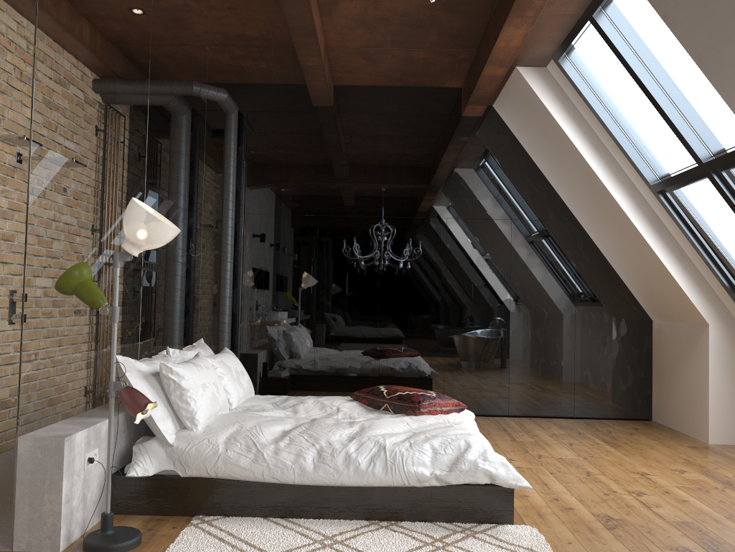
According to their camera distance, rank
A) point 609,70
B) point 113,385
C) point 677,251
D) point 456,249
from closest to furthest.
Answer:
point 113,385 < point 609,70 < point 677,251 < point 456,249

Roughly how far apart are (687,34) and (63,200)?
11.0ft

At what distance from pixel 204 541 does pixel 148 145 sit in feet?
8.58

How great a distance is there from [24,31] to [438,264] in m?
4.09

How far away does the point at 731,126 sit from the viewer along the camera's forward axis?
3.97m

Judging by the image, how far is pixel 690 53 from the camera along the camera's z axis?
3453mm

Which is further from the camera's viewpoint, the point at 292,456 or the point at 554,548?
the point at 292,456

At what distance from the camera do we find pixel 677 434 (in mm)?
5725

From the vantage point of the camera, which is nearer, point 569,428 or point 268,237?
point 569,428

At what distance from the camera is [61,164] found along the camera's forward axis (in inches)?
123

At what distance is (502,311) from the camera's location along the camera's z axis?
21.3 feet

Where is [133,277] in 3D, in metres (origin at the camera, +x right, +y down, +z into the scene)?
(-1.50, 0.01, 4.10)

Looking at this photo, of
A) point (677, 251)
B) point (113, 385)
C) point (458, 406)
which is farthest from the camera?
point (677, 251)

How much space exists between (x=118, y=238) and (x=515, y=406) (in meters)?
4.27

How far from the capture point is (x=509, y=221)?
653 centimetres

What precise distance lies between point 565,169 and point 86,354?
14.6 ft

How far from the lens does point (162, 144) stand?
4582mm

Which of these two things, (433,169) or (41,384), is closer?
(41,384)

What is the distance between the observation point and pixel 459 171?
258 inches

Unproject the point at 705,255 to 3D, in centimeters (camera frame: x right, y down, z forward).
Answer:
(272, -16, 513)

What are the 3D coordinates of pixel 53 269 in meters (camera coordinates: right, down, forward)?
(-1.52, -0.03, 3.07)

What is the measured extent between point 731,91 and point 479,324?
3.54 metres

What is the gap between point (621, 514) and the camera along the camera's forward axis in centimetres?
347
